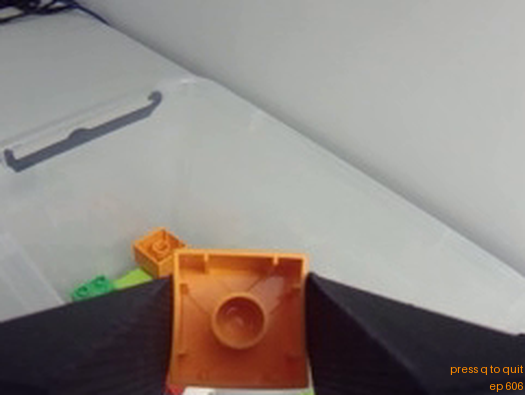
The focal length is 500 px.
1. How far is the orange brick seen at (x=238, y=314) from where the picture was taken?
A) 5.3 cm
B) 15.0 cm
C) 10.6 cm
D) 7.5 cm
C)
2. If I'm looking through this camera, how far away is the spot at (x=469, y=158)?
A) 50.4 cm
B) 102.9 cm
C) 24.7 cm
A)
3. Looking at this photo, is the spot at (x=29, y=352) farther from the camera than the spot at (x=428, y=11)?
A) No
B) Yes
A)
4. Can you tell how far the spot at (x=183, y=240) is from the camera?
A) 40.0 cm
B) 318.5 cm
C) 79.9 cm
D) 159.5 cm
A)
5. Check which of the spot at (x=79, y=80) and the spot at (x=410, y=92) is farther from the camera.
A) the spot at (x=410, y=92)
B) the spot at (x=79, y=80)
B)
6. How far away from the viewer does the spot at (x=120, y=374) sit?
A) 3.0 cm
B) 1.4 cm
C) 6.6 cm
C)
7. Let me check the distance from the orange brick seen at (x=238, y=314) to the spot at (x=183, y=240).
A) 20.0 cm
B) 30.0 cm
B)
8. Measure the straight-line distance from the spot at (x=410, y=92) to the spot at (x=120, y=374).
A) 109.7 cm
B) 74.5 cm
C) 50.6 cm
C)
